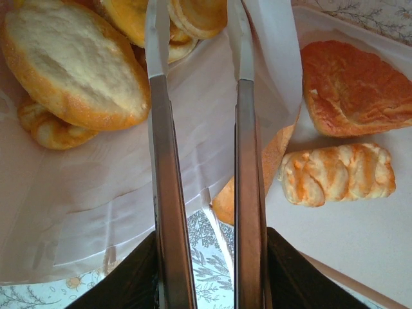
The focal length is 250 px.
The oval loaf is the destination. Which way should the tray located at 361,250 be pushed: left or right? left
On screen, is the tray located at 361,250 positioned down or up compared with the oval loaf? down
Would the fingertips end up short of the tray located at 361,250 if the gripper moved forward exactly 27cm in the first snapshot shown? no
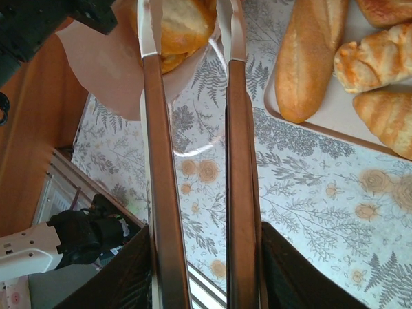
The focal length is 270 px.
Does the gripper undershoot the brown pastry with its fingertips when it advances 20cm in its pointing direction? yes
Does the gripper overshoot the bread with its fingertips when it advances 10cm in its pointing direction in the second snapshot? no
